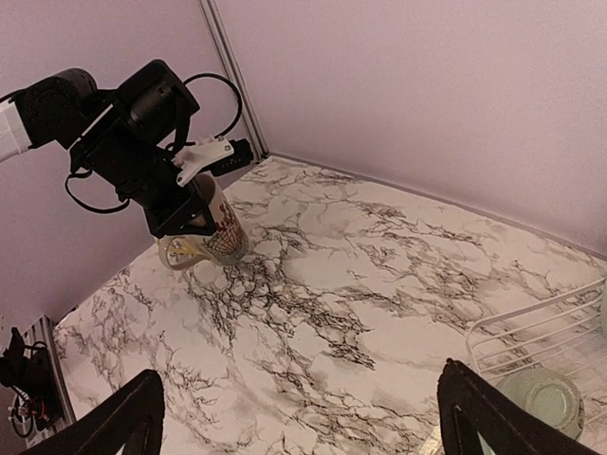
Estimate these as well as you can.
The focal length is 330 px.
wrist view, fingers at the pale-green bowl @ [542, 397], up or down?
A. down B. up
A
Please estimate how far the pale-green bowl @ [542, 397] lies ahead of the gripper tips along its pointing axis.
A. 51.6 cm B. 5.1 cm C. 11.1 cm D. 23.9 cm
B
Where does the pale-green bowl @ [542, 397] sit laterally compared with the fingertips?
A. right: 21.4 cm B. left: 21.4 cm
A
